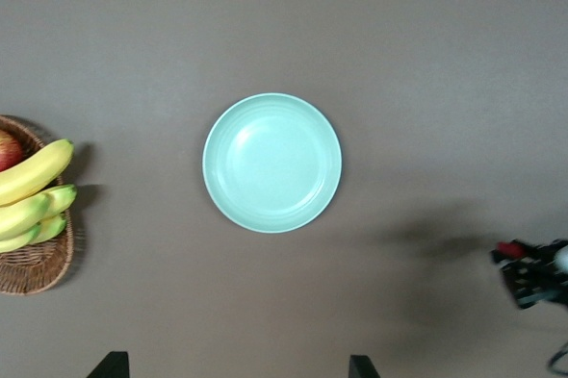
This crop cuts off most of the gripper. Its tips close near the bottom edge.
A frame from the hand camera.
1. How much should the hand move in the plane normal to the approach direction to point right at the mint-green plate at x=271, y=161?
2.3 cm to the right; 13.7 cm up.
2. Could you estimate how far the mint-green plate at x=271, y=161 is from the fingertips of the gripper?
Approx. 42.6 cm.
